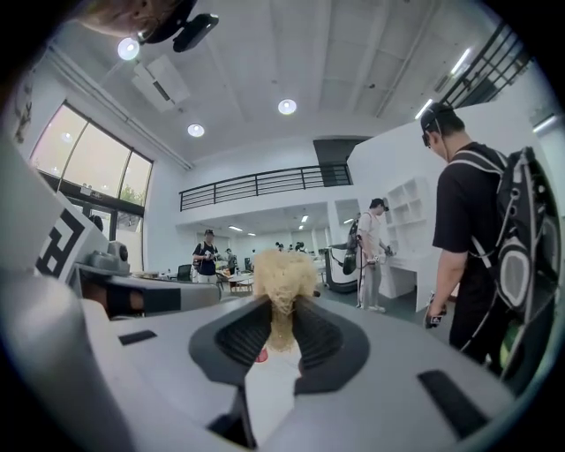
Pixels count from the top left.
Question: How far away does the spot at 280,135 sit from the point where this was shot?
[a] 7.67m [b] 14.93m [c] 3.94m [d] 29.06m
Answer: c

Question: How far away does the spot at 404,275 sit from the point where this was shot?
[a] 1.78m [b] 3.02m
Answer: a

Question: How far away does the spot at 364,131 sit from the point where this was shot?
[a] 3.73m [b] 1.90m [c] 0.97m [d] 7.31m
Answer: a

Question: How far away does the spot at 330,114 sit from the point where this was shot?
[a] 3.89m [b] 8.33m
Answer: a

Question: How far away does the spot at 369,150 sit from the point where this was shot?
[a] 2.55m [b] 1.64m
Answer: a

